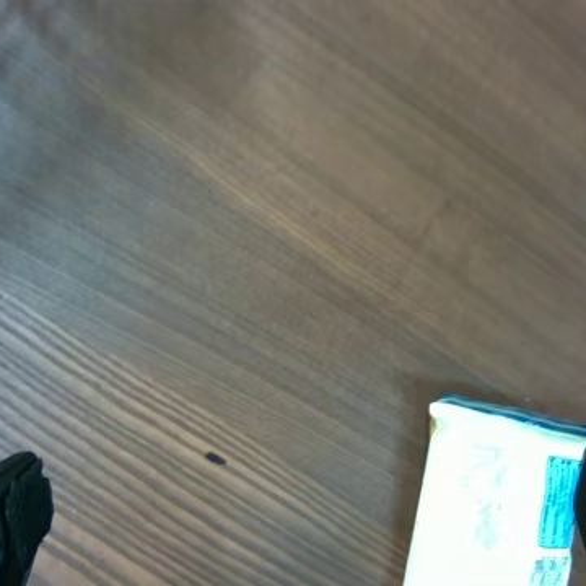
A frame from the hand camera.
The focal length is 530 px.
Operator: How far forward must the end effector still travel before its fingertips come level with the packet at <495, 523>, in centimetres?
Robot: 17.3 cm
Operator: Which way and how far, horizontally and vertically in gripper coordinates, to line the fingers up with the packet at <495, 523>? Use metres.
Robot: 0.121 m right, then 0.214 m down
